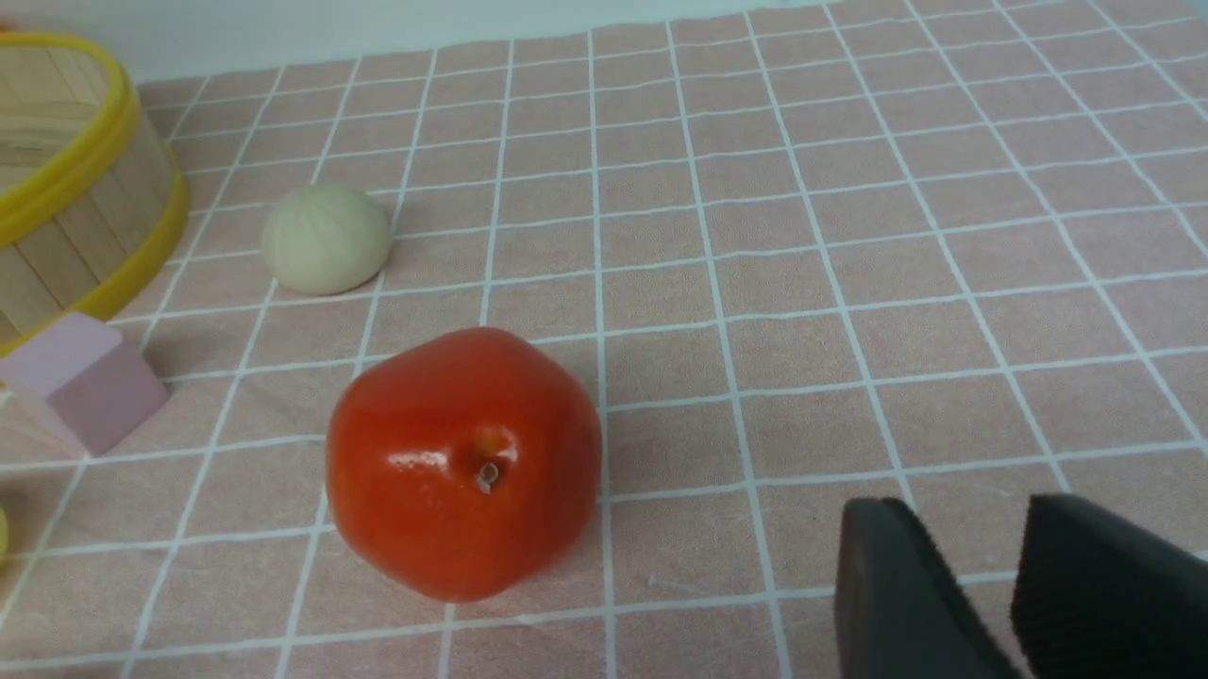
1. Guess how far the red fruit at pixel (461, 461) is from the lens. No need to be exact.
It's roughly 22 cm from the lens.
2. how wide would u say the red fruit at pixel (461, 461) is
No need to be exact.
Somewhere near 8 cm.
